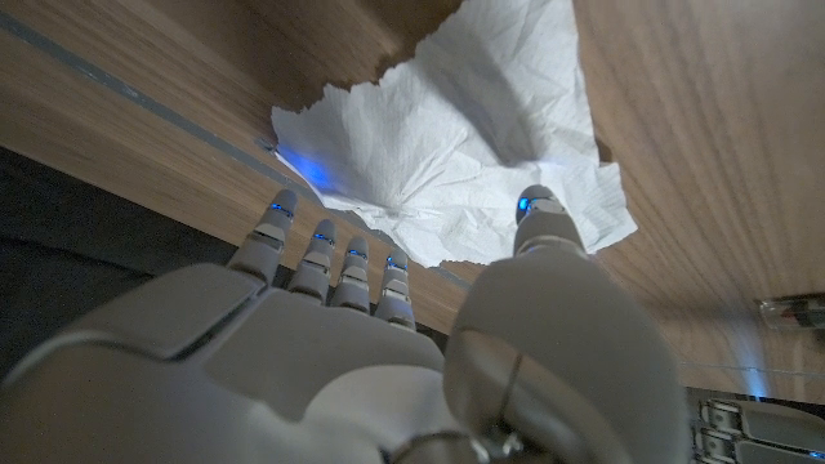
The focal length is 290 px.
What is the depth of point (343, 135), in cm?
17.2
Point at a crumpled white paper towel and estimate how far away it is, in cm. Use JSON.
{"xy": [445, 134], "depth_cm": 15.4}
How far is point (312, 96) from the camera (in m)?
0.152
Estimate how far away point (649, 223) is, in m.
0.179
